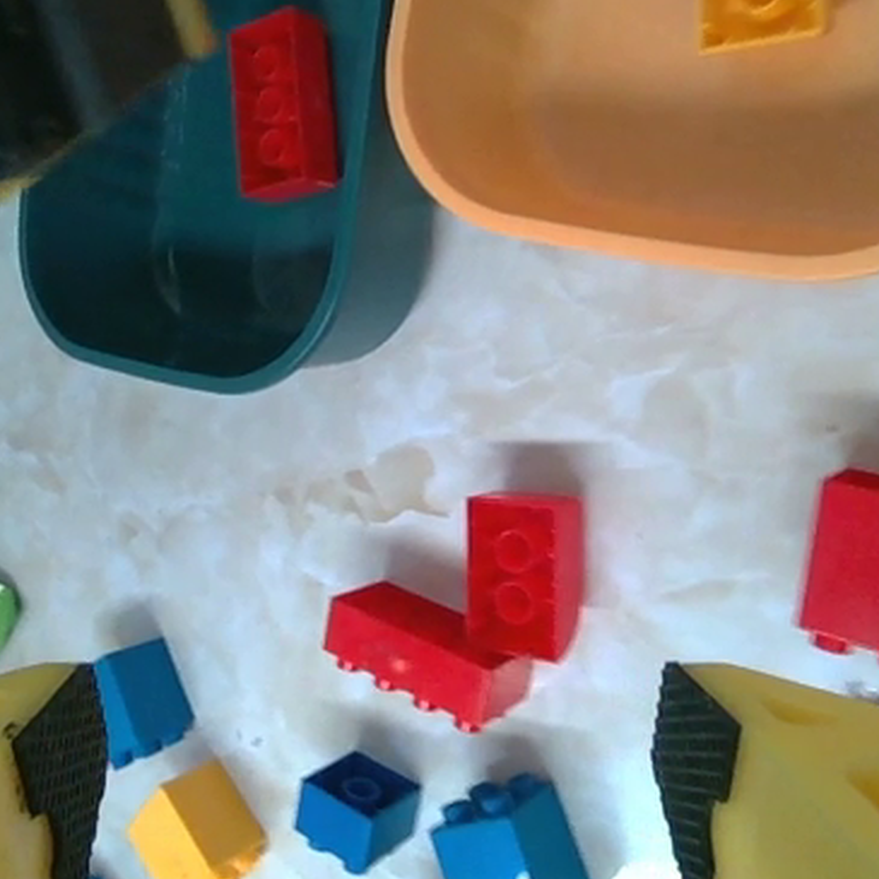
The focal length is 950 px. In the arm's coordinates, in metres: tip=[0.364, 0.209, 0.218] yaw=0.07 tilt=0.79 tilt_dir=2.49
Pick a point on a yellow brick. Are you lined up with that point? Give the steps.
Yellow brick: at (196, 834)
Going straight down, the gripper lands at: (806, 516)
Gap right in the picture ≈ -0.220 m
Gap up in the picture ≈ -0.139 m
Picture right, in the arm's axes = (cos(yaw), sin(yaw)) = (cos(0.07), sin(0.07)) = (0.998, 0.070)
Picture up, in the arm's axes = (-sin(yaw), cos(yaw)) = (-0.070, 0.998)
Move = gap right × picture right + gap up × picture up = -0.220 × (0.998, 0.070) + (-0.139) × (-0.070, 0.998) = (-0.210, -0.154) m
Goal = tip + move = (0.364, 0.209) + (-0.210, -0.154) = (0.154, 0.055) m
Distance to move = √((-0.210)² + (-0.154)²) = 0.260 m
Lined up (within 0.02 m)? 0.260 ≥ 0.02, so no
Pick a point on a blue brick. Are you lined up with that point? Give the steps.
Blue brick: at (506, 848)
Going straight down, the gripper lands at: (806, 516)
Gap right in the picture ≈ -0.085 m
Gap up in the picture ≈ -0.105 m
Picture right, in the arm's axes = (cos(yaw), sin(yaw)) = (cos(0.07), sin(0.07)) = (0.998, 0.070)
Picture up, in the arm's axes = (-sin(yaw), cos(yaw)) = (-0.070, 0.998)
Move = gap right × picture right + gap up × picture up = -0.085 × (0.998, 0.070) + (-0.105) × (-0.070, 0.998) = (-0.077, -0.111) m
Goal = tip + move = (0.364, 0.209) + (-0.077, -0.111) = (0.287, 0.098) m
Distance to move = √((-0.077)² + (-0.111)²) = 0.135 m
Lined up (within 0.02 m)? 0.135 ≥ 0.02, so no
